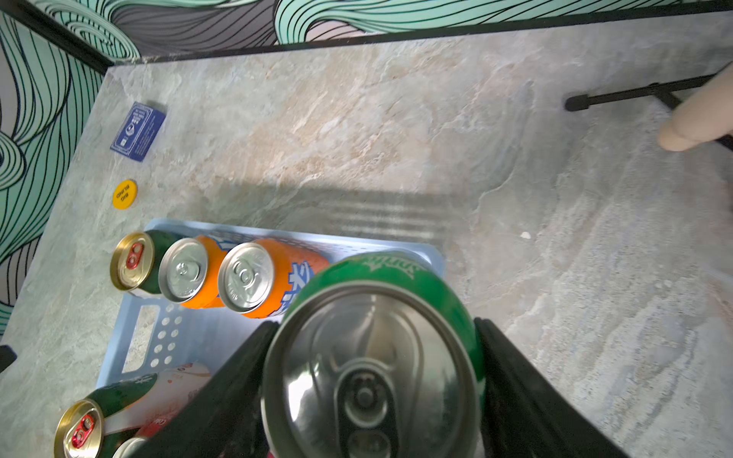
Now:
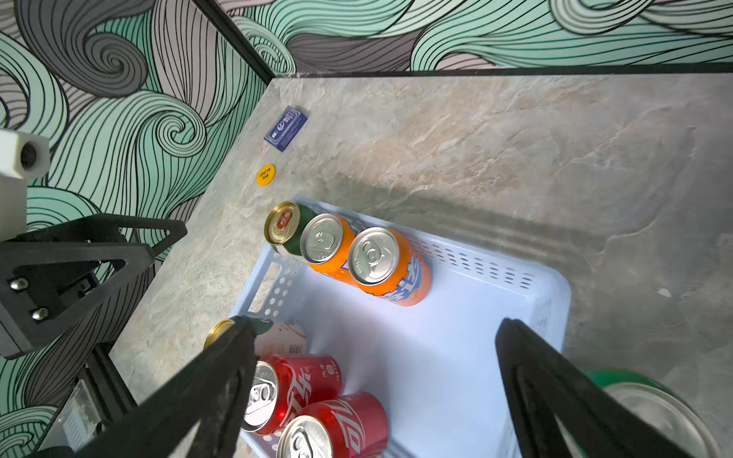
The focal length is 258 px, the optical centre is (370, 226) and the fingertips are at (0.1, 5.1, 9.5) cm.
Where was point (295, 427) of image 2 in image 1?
out of view
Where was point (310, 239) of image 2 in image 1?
[171, 274]
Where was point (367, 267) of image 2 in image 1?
[242, 291]
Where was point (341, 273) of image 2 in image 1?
[220, 303]
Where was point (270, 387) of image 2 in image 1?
out of view
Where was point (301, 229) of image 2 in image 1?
[157, 264]
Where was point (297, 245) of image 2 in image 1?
[157, 284]
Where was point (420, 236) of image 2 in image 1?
[302, 238]
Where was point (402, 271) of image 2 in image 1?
[284, 285]
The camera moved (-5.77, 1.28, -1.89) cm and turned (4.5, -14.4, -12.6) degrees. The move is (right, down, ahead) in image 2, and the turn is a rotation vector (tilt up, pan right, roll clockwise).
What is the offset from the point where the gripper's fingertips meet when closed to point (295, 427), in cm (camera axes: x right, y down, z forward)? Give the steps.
In image 1: out of view, so can't triangulate
Depth by eye ≈ 22.2 cm
Right of the camera ≈ -6.5 cm
Down from the camera ≈ 16.2 cm
Offset = (right, down, depth) - fingertips = (-6.5, 16.2, 22.2) - (0.1, 5.1, 9.5) = (-6.6, 11.1, 12.7) cm
Would closing now pinch that exact spot? no
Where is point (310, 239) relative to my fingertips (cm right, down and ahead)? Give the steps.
In image 1: (171, 274)
Lens distortion: small
With the camera's turn undone = (171, 274) rotated by (-4.5, 14.4, 12.6) degrees = (251, 254)
Disparity in x = 251 - 310 = -59 px
Pixels from centre = 251 - 370 = -119 px
Depth = (focal length × move right - pixels from centre × move ahead) / disparity = (258 × (-5.77) - (-119) × (-1.89)) / (-59) = (-1488.66 - 224.91) / (-59) = -1713.57 / (-59) = 29.0 cm
Right of the camera = (x - centre x) × depth / focal length = (310 - 370) × 29.0 / 258 = -6.7 cm
Down from the camera = (y - centre y) × depth / focal length = (239 - 226) × 29.0 / 258 = 1.5 cm
Offset = (right, down, depth) - fingertips = (-6.7, 1.5, 29.0) - (0.1, 5.1, 9.5) = (-6.8, -3.6, 19.5) cm
Would closing now pinch that exact spot? no
